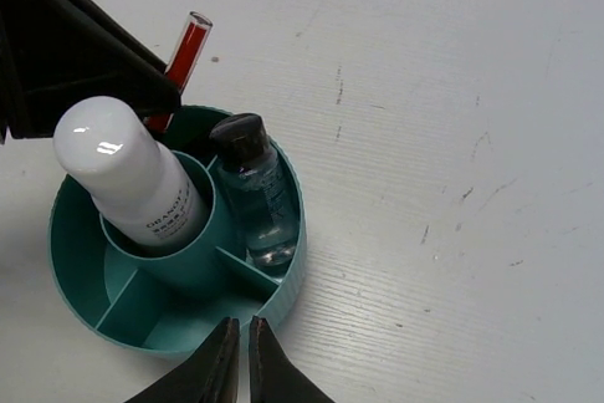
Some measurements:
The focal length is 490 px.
After a horizontal flip of the image, would the white bottle seen at (134,176) sit on the left side of the dark-capped bottle seen at (255,194)?
No.
From the camera's view, the white bottle seen at (134,176) is not on which side of the dark-capped bottle seen at (255,194): right or left?
Right.
